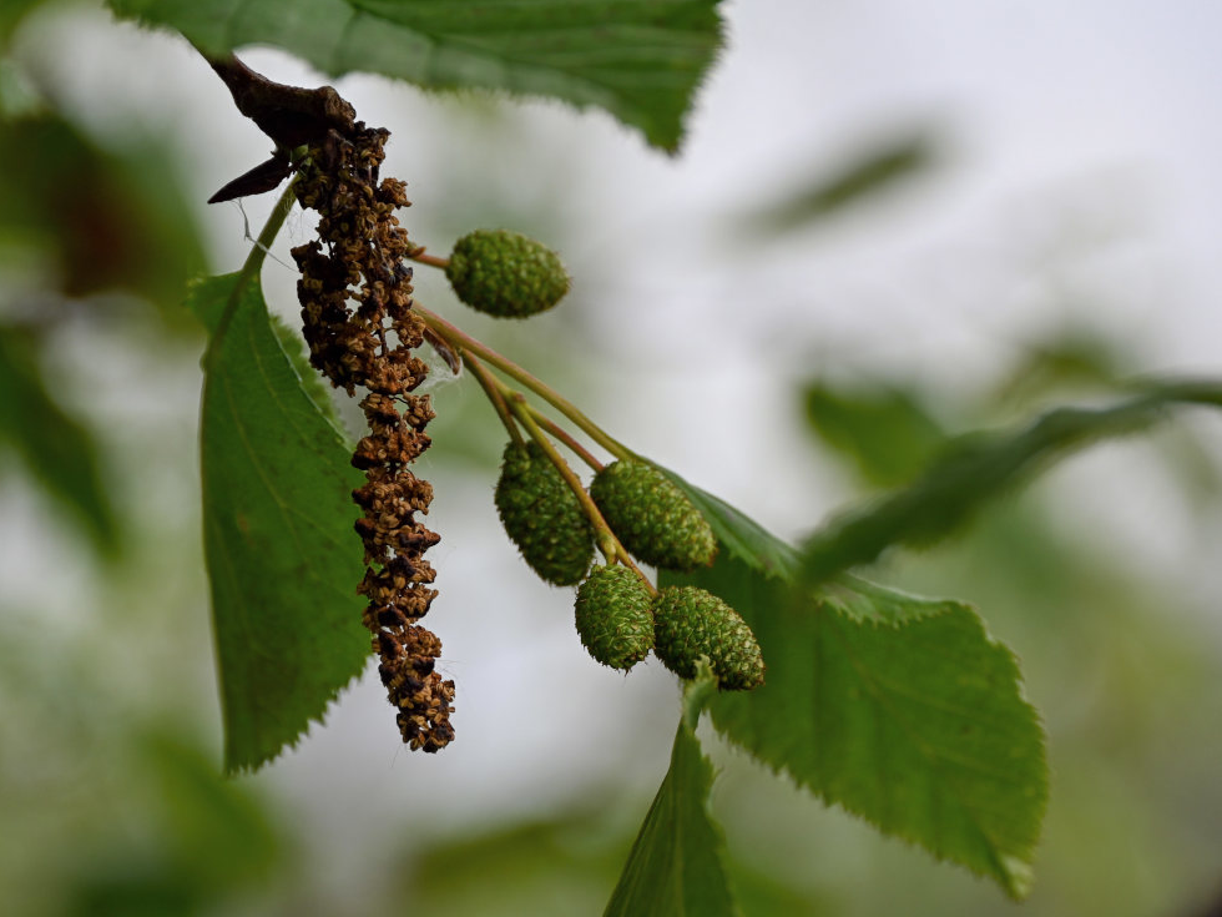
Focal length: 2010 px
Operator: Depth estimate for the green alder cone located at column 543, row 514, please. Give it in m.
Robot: Roughly 0.199 metres.
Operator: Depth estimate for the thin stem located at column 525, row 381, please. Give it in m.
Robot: Roughly 0.198 metres.
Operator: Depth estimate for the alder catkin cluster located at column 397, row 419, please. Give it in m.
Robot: Roughly 0.187 metres.
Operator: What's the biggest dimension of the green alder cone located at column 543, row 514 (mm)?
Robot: Roughly 15 millimetres.
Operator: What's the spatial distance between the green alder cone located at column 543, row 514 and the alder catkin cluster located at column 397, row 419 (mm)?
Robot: Roughly 21 millimetres.
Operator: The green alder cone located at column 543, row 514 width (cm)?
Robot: Roughly 0.8 centimetres.
